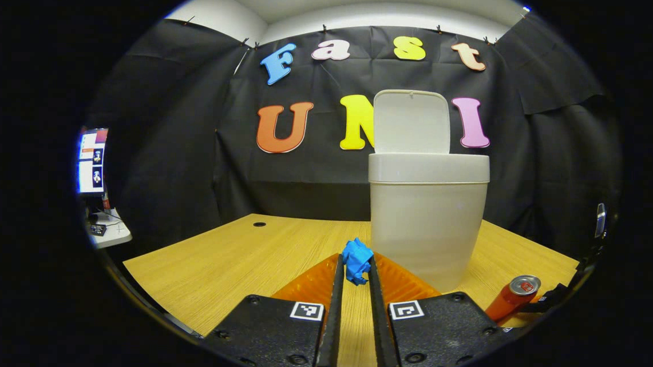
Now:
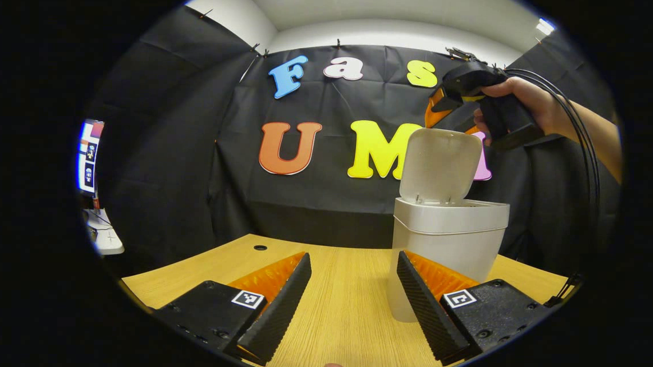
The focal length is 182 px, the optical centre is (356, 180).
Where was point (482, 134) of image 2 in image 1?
[475, 101]
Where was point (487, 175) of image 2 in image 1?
[484, 142]
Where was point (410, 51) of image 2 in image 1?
[396, 28]
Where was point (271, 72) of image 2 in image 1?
[263, 62]
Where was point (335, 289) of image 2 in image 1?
[320, 255]
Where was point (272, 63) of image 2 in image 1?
[263, 54]
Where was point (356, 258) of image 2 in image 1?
[349, 228]
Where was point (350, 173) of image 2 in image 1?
[342, 145]
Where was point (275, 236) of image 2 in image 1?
[276, 213]
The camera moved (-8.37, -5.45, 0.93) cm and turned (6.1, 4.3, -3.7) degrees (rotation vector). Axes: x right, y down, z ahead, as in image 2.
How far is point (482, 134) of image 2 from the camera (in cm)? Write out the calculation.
Same point in image 1: (475, 101)
Lens distortion: too large to triangulate
Depth by eye: about 74.9 cm
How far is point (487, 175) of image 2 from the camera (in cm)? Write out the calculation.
Same point in image 1: (484, 142)
Lens distortion: too large to triangulate
Depth by eye: about 70.6 cm
